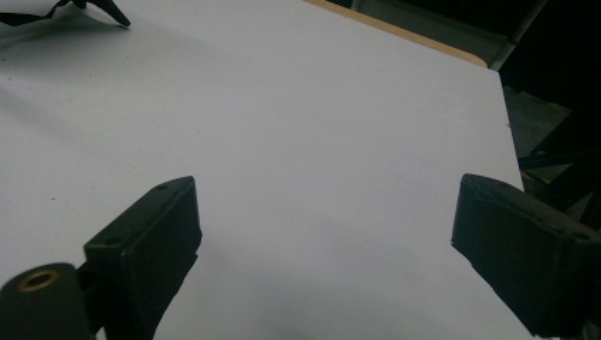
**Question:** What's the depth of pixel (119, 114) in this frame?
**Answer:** 0.193 m

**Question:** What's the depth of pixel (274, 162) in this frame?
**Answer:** 0.192 m

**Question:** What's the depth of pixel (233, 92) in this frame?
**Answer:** 0.234 m

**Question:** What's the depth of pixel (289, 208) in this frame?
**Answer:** 0.170 m

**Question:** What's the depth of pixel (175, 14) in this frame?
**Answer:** 0.302 m

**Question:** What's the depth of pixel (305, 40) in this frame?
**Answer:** 0.326 m

